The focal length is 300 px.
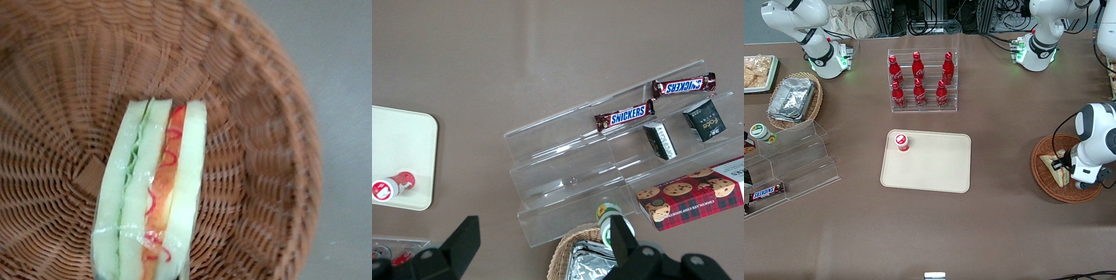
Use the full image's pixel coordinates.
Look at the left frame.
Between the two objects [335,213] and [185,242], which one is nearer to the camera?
[185,242]

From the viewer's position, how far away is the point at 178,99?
199 mm

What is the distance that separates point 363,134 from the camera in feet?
0.717

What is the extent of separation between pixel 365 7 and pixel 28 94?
231mm

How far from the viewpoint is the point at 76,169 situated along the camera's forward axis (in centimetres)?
21.0

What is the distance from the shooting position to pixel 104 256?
122mm

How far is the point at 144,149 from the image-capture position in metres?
0.147

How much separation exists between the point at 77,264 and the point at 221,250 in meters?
0.111

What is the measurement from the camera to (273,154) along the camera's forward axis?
18.5cm

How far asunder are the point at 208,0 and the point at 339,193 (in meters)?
0.167

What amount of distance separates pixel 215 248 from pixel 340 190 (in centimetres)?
10.4

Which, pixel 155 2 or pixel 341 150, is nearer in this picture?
pixel 155 2

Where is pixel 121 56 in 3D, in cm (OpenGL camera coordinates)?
(-4.1, 5.3, -19.6)

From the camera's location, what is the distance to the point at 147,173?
0.458 feet

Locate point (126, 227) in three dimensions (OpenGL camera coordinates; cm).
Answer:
(-2.5, -3.8, -12.6)

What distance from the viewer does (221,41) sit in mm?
173
